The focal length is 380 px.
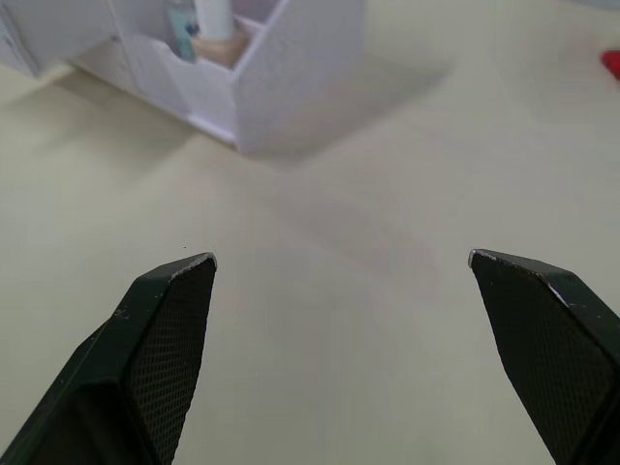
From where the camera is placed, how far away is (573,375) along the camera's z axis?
0.063 m

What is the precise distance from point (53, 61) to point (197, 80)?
0.315ft

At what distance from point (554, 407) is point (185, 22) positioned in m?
0.316

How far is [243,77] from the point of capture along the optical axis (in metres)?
0.263

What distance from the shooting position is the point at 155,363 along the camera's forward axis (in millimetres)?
64

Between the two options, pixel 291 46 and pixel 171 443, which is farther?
pixel 291 46

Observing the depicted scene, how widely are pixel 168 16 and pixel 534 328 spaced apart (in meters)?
0.348

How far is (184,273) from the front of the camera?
0.080 metres

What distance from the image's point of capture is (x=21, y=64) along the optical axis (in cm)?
25.1

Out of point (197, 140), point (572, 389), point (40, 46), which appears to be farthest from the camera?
point (197, 140)

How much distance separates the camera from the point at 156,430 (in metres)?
0.064

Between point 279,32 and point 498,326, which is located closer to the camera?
point 498,326

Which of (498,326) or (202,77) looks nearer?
(498,326)

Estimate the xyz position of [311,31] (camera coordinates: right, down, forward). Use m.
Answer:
(0.001, -0.157, 0.302)

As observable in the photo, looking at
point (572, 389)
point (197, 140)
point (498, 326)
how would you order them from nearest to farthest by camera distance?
point (572, 389) → point (498, 326) → point (197, 140)

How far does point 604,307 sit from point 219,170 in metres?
0.267

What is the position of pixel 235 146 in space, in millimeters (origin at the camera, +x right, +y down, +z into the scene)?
(-60, -66, 306)

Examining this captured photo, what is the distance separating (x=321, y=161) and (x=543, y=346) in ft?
0.808

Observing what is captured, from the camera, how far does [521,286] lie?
78 mm

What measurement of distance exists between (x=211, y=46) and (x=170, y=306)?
0.829ft

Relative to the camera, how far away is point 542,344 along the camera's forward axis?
0.071 metres

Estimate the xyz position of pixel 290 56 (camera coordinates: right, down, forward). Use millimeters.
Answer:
(-16, -133, 295)

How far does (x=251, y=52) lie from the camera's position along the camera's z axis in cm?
25.8
